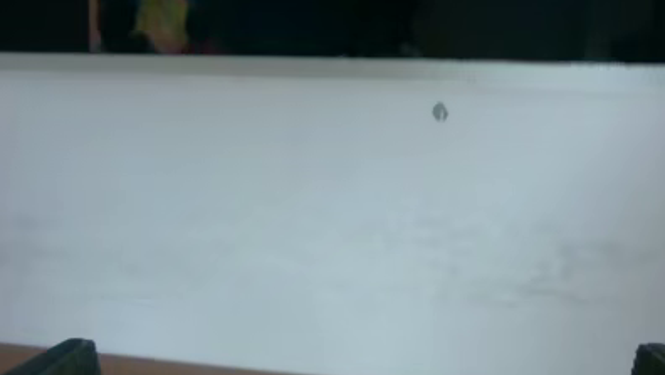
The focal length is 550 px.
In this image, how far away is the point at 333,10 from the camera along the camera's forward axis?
61.9cm

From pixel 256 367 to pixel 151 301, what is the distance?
15.9cm

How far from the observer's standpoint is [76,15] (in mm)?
681

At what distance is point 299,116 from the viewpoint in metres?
0.65

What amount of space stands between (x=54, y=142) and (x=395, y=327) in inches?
19.33

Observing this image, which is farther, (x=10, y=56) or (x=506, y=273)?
(x=10, y=56)

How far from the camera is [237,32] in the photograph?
64.6 cm

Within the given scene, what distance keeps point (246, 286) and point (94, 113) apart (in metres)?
0.29

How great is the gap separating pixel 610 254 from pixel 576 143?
133mm

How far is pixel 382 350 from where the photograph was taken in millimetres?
674

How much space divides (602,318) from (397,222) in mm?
261

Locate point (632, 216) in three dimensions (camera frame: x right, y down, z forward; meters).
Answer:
(0.337, 0.032, 0.591)

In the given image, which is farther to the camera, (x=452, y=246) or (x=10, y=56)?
(x=10, y=56)

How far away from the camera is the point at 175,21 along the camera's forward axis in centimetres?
65.8

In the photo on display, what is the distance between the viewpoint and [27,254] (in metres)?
0.75

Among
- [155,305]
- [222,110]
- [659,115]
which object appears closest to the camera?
[659,115]

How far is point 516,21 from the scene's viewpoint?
0.58 meters

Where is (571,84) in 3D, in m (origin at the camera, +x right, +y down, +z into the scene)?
(0.265, -0.113, 0.582)

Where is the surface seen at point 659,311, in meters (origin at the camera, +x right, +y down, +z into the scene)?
(0.373, 0.142, 0.601)

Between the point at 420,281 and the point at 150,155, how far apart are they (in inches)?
14.49

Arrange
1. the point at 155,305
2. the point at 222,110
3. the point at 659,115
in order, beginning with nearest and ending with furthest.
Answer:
the point at 659,115 < the point at 222,110 < the point at 155,305

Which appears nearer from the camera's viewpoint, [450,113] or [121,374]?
[450,113]

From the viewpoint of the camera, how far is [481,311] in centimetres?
64.3
